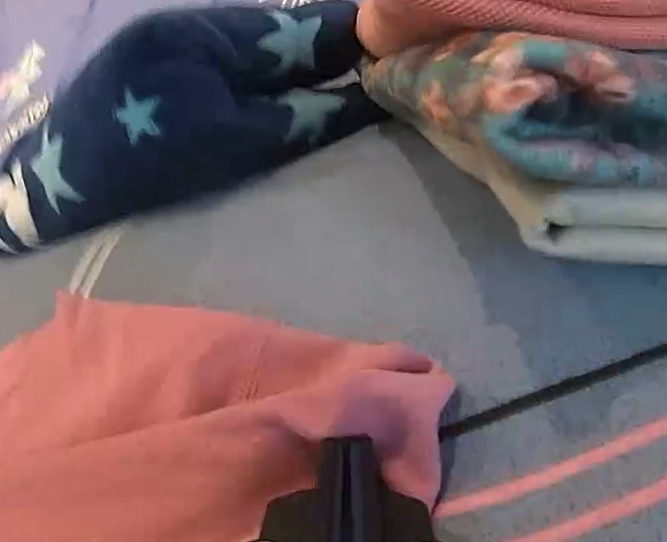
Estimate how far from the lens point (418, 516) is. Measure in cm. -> About 8.9cm
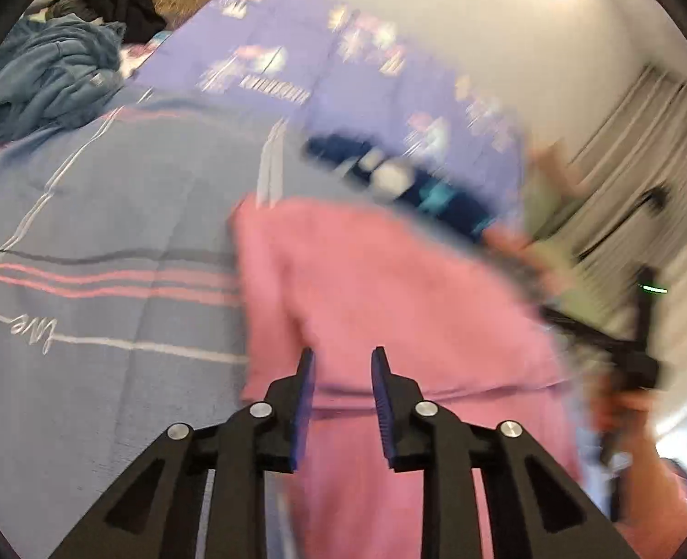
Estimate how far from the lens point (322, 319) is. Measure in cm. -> About 17.1cm
